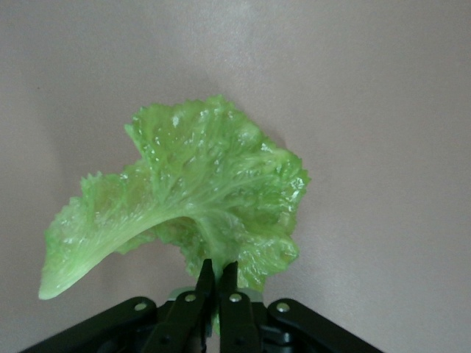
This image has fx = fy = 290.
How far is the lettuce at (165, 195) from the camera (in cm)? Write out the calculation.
Actual span ≈ 12.2 cm
Opposite edges: (70, 200), (304, 189)
Span in pixels = √((304 − 70)² + (200 − 189)²) = 234 px
Depth = focal length × actual span / span in pixels = 290 × 12.2 / 234 = 15.1 cm
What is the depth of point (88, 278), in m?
0.210
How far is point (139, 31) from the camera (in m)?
0.181
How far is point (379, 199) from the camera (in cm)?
20.1
